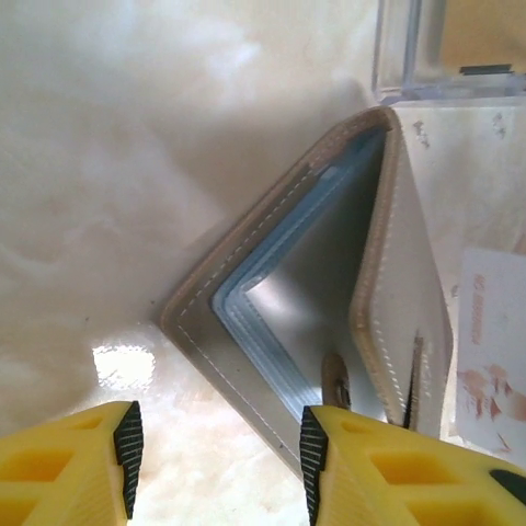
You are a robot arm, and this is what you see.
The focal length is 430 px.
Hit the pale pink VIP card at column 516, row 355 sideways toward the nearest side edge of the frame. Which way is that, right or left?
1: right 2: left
1: right
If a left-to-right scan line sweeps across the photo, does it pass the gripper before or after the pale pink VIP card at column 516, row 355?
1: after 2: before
2: before
